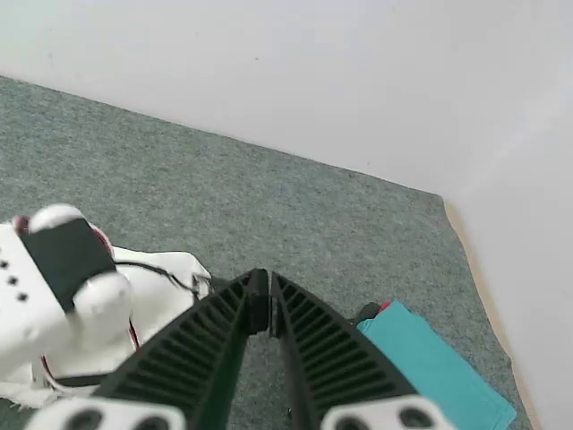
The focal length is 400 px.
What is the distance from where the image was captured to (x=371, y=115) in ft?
1.91

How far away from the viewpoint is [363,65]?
0.52 m

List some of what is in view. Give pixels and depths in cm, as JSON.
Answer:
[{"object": "teal folded cloth", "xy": [440, 367], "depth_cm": 39.7}]

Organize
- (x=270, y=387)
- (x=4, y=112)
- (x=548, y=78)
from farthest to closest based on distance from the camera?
(x=548, y=78) > (x=4, y=112) > (x=270, y=387)

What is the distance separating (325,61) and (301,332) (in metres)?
0.47

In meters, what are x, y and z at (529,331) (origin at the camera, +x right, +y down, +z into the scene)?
(0.316, 0.156, 0.546)

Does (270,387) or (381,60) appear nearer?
(270,387)

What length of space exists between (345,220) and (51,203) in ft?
1.20

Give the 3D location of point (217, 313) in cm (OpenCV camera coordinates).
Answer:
(-2.1, 2.6, 10.9)

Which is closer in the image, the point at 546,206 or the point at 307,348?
the point at 307,348

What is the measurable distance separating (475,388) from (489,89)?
1.271 feet

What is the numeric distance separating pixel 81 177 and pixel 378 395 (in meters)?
0.46

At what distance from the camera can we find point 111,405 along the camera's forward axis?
0.07 meters

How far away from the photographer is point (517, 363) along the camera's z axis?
0.55 metres

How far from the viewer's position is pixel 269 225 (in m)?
0.52

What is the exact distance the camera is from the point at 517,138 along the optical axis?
60.8 centimetres

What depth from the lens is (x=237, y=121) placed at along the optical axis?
581 mm

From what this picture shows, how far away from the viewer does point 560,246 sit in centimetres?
52.6
